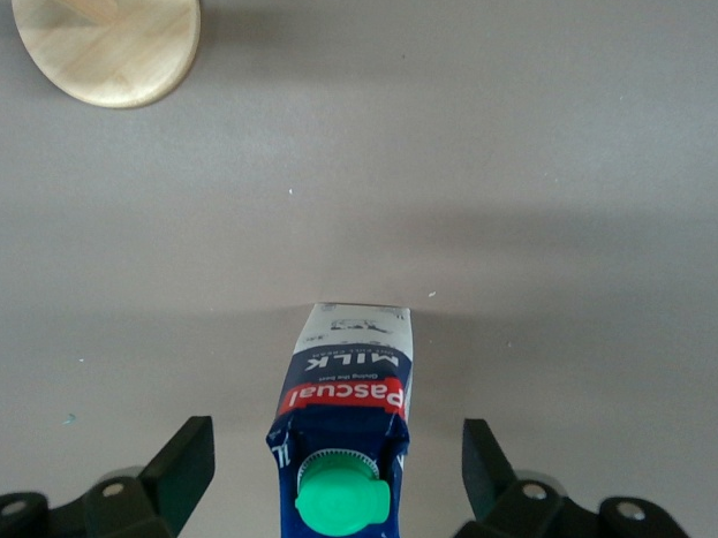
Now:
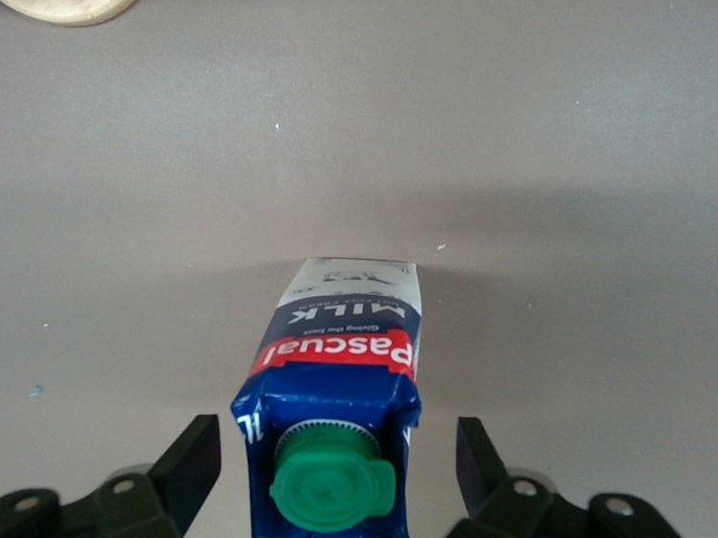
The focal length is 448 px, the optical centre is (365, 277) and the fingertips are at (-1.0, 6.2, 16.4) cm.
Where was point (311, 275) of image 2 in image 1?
[320, 323]
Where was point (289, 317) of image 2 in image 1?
[306, 364]
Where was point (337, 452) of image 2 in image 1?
[346, 474]
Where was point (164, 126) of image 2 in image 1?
[193, 190]
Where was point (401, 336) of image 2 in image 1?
[395, 383]
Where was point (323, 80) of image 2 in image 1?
[330, 153]
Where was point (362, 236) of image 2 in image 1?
[363, 284]
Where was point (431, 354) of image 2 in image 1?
[423, 388]
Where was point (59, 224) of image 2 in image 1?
[97, 271]
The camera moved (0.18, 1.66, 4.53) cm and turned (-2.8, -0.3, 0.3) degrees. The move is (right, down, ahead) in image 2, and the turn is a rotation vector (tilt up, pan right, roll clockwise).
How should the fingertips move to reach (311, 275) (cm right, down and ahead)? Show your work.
Same point in image 1: (320, 323)
Lens distortion: small
With the camera's turn undone = (320, 323) rotated by (2.8, 0.3, -0.3) degrees = (323, 301)
Disparity in y = 301 − 275 = 26 px
Pixels from centre = 301 − 277 = 24 px
Depth = (focal length × move down − pixels from centre × move ahead) / disparity = (448 × 1.66 − 24 × 4.53) / 26 = (743.68 − 108.72) / 26 = 634.96 / 26 = 24.4 cm
Right of the camera = (x − centre x) × depth / focal length = (311 − 365) × 24.4 / 448 = -2.9 cm
Down from the camera = (y − centre y) × depth / focal length = (275 − 277) × 24.4 / 448 = -0.1 cm
Offset = (right, down, depth) − fingertips = (-2.9, -0.1, 24.4) − (-1.0, 6.2, 16.4) = (-1.9, -6.3, 8.0) cm
Between the fingers? no
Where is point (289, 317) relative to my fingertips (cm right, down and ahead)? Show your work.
Same point in image 1: (306, 364)
Lens distortion: small
With the camera's turn undone = (306, 364) rotated by (2.8, 0.3, -0.3) degrees = (309, 342)
Disparity in y = 342 − 317 = 25 px
Pixels from centre = 342 − 277 = 65 px
Depth = (focal length × move down − pixels from centre × move ahead) / disparity = (448 × 1.66 − 65 × 4.53) / 25 = (743.68 − 294.45) / 25 = 449.23 / 25 = 18.0 cm
Right of the camera = (x − centre x) × depth / focal length = (289 − 365) × 18.0 / 448 = -3.1 cm
Down from the camera = (y − centre y) × depth / focal length = (317 − 277) × 18.0 / 448 = 1.6 cm
Offset = (right, down, depth) − fingertips = (-3.1, 1.6, 18.0) − (-1.0, 6.2, 16.4) = (-2.1, -4.6, 1.6) cm
Between the fingers? no
